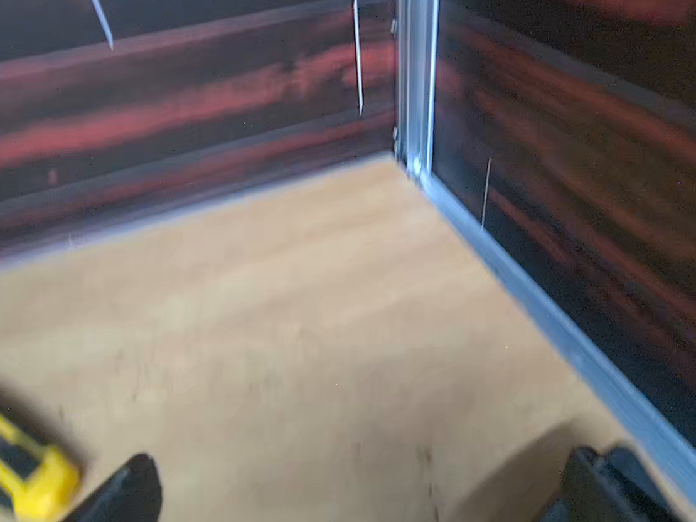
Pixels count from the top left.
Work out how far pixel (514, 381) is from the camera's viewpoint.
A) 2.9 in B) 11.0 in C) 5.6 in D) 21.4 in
B
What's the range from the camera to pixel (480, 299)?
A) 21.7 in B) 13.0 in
B
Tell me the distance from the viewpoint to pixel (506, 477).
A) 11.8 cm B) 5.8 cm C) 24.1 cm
C
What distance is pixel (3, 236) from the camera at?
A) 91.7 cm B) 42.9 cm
B
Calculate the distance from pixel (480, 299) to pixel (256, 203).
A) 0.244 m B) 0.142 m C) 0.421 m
A
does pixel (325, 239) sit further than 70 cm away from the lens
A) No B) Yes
A
